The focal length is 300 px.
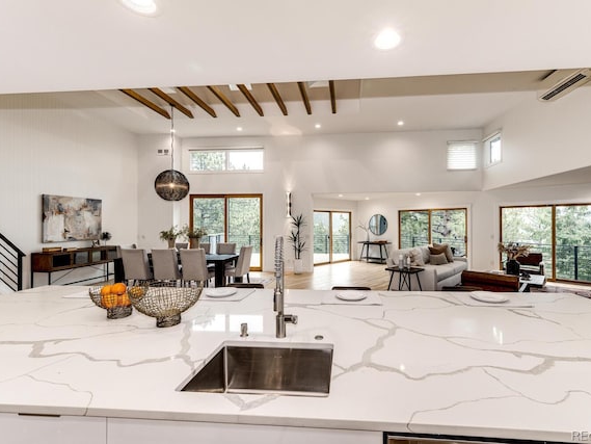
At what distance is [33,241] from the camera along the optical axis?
544cm

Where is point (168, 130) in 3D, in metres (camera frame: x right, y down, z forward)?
(-3.09, -2.24, 7.55)

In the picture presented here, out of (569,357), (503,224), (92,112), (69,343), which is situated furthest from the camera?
(503,224)

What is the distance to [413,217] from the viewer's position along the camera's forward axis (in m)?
9.60

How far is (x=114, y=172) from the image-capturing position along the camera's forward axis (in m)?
7.25

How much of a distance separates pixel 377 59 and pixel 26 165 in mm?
6053

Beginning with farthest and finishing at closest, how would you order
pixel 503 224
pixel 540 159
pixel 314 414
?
pixel 503 224 → pixel 540 159 → pixel 314 414

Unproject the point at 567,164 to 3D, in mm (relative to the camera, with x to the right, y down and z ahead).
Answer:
(4002, -839, 4328)

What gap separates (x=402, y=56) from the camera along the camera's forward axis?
193 cm

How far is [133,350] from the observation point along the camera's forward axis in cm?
118

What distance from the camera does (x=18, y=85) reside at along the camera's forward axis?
2.38 meters

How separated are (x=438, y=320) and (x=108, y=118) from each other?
7585 millimetres

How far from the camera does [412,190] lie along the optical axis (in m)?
7.57

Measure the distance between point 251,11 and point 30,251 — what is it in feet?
19.6

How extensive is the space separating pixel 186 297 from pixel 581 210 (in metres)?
8.46

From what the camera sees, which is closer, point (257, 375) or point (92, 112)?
point (257, 375)

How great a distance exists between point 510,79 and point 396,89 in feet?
5.69

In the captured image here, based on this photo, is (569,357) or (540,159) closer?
(569,357)

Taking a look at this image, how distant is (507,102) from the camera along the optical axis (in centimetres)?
561

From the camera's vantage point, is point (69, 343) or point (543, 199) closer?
point (69, 343)

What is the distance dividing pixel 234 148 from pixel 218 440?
25.6 ft

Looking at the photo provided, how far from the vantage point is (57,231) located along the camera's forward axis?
19.0 ft

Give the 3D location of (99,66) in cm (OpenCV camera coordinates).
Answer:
(-133, -106, 210)
